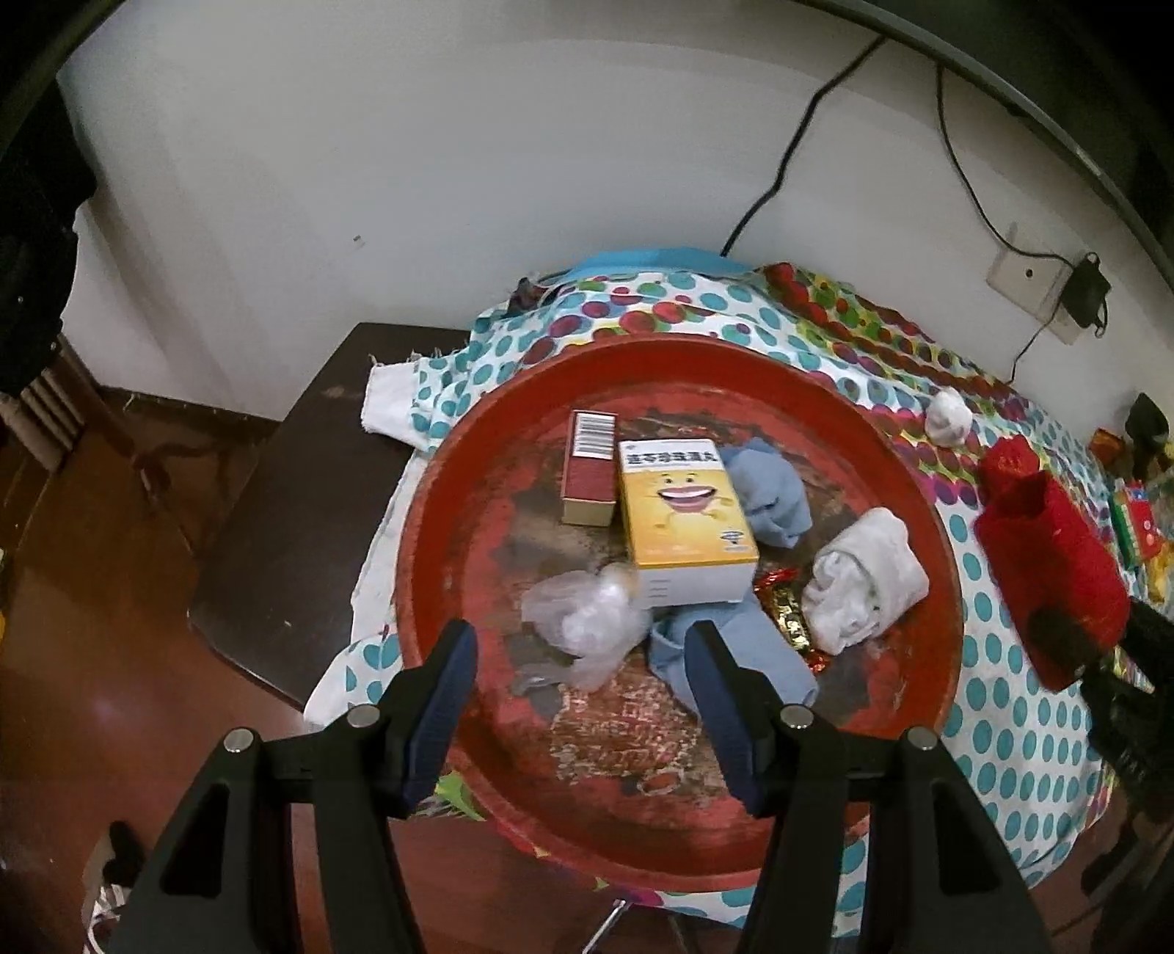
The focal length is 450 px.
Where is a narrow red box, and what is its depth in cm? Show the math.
Position in the image: (588, 465)
Endpoints: (585, 525), (597, 412)
Size in pixels = √((597 − 585)² + (525 − 412)²) = 114 px
True size ≈ 6.8 cm
Depth = focal length × true size ÷ size in pixels = 450 × 6.8 ÷ 114 = 26.8 cm
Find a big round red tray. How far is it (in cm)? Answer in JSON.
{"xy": [609, 780], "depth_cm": 19.1}
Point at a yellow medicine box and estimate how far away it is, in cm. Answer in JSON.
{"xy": [690, 544], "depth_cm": 17.9}
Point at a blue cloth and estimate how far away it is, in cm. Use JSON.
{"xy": [768, 488], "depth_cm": 22.2}
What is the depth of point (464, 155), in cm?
35.1
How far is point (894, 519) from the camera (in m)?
0.221
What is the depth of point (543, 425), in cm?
29.6
